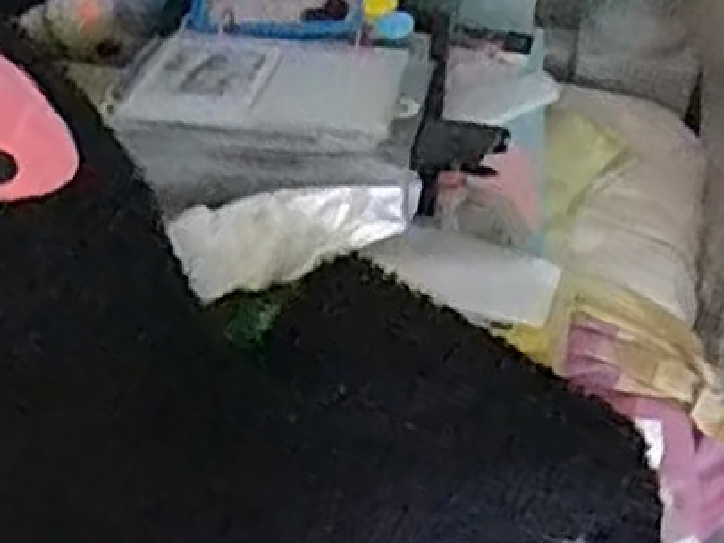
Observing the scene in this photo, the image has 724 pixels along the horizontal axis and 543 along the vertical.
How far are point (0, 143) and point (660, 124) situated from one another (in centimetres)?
53.1

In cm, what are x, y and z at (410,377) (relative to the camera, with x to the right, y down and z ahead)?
(2.0, 4.4, 49.1)

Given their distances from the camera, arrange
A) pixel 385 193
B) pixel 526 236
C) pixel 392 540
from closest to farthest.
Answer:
pixel 392 540
pixel 385 193
pixel 526 236

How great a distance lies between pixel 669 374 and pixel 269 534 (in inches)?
12.13

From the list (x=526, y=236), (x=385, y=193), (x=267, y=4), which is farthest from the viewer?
(x=267, y=4)

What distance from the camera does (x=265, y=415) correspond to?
0.475m

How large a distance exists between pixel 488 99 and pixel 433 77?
0.173 feet

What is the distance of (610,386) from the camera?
665 millimetres

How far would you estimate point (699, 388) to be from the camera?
68.3 cm

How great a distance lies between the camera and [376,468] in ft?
1.574

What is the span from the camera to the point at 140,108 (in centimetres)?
59.5

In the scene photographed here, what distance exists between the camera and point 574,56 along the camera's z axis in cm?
86.0

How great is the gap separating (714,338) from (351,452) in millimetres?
319

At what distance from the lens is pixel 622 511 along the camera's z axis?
529 millimetres

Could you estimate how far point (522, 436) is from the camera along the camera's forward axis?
491 mm

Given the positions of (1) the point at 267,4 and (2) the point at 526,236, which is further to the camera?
(1) the point at 267,4

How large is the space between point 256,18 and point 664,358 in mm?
315

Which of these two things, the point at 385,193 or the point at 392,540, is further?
the point at 385,193

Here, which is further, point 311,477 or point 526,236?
point 526,236

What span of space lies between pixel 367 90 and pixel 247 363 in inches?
8.23

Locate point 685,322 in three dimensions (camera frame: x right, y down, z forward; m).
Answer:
(0.197, 0.031, 0.725)

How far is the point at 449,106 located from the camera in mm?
697

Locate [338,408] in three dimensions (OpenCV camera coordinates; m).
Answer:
(-0.010, 0.056, 0.483)
